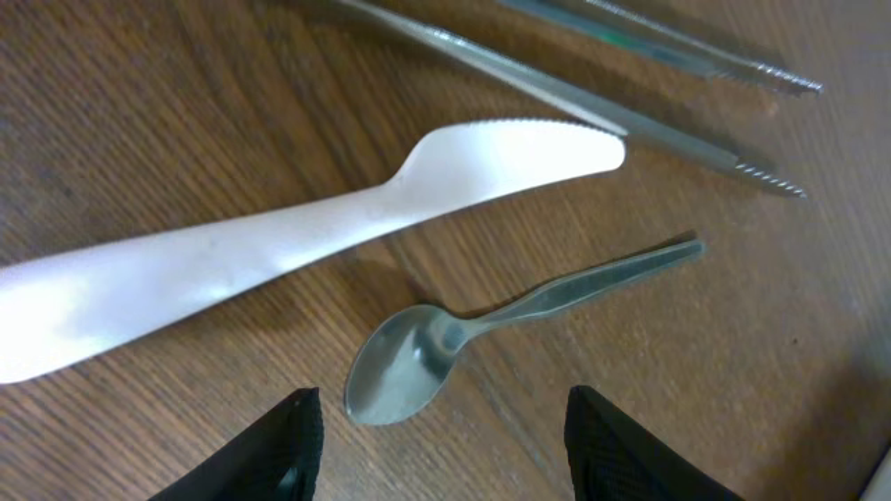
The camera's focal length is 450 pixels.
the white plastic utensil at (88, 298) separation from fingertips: 0.08 metres.
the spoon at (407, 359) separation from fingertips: 0.03 metres.
